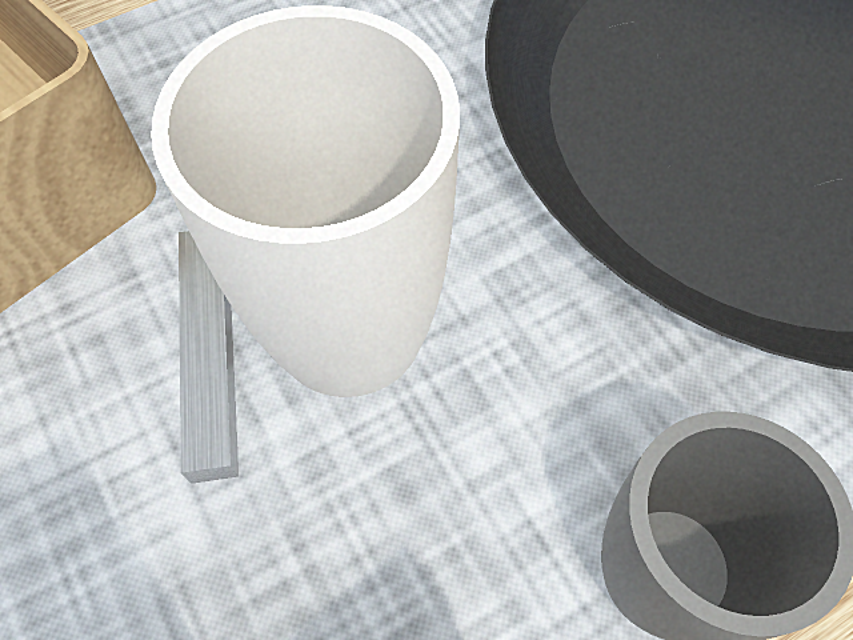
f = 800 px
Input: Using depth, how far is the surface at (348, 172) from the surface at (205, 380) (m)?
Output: 0.09 m
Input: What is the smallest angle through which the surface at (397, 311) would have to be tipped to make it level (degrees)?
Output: 87 deg
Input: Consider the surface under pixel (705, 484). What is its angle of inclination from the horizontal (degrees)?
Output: 84 deg
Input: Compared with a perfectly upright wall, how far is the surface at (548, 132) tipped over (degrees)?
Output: 56 deg
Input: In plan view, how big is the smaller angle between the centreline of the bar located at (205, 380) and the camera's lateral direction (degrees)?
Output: 81 deg
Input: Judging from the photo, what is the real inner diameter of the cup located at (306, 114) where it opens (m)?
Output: 0.07 m
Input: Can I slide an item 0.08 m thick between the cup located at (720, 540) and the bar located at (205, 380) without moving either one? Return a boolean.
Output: true
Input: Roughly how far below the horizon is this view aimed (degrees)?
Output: 63 deg
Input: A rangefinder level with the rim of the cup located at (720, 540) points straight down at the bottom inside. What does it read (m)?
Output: 0.07 m
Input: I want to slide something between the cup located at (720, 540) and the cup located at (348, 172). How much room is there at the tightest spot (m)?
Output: 0.07 m
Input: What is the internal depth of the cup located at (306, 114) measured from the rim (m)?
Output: 0.11 m
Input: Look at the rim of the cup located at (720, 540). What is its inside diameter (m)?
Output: 0.05 m
